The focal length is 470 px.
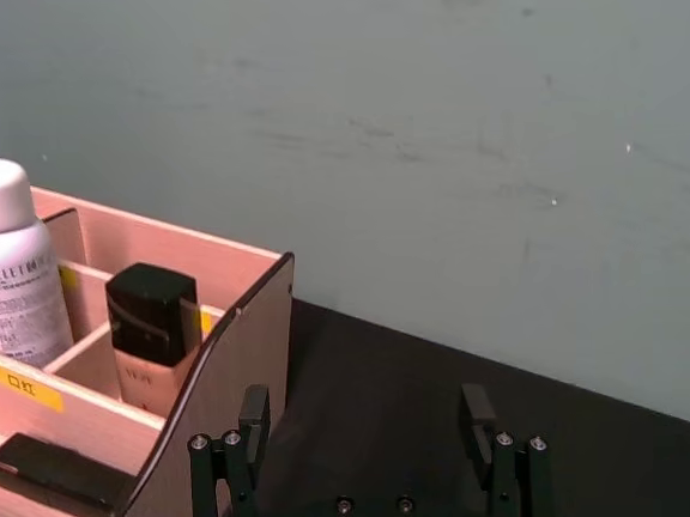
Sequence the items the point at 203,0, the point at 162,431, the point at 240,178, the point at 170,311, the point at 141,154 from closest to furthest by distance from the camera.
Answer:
the point at 162,431, the point at 170,311, the point at 203,0, the point at 240,178, the point at 141,154

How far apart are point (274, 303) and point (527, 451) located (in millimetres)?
173

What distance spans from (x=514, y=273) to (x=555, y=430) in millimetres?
127

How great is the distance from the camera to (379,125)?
39.1 cm

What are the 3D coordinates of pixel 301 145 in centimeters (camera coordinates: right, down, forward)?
(-3.9, -10.2, 42.5)

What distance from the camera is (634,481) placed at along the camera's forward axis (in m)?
0.33

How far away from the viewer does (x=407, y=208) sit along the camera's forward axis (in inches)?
16.28

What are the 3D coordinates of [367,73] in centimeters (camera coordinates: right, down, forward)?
(1.8, -14.9, 37.5)

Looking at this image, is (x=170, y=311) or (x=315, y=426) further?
(x=315, y=426)

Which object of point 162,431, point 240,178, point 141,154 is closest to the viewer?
point 162,431

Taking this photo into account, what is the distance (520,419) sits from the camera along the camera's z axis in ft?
1.22

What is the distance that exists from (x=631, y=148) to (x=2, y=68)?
24.73 inches

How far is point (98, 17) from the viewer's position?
17.43 inches

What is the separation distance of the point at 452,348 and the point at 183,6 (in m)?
0.39

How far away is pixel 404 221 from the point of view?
1.379 feet

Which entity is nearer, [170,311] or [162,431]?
[162,431]

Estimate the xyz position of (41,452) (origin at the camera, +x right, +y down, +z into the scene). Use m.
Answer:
(-0.151, 0.097, 0.233)

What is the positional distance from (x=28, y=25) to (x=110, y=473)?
1.563 feet

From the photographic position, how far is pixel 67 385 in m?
0.22

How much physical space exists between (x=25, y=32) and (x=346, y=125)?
1.200 ft

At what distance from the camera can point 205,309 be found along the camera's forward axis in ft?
0.83

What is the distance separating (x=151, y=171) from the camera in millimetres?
501
